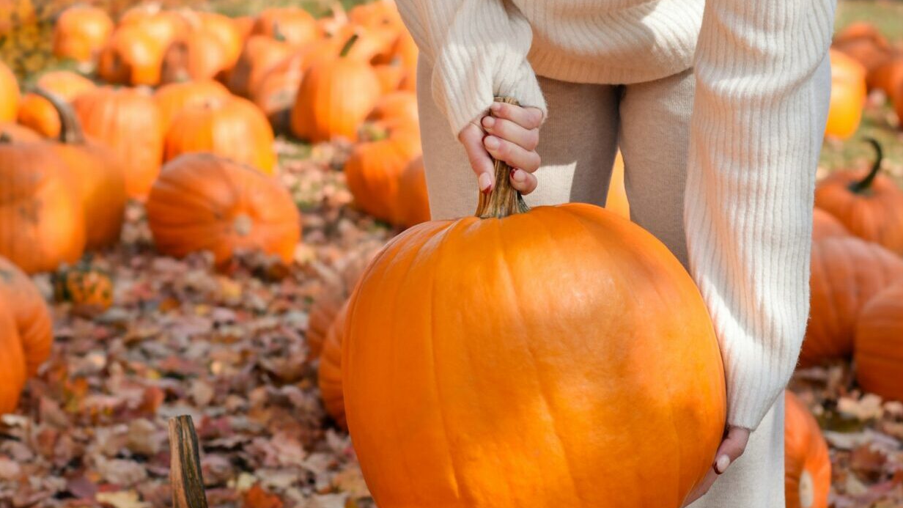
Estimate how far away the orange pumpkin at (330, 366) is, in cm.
333.8
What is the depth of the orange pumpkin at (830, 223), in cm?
435.5
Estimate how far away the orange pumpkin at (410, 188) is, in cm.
531.6
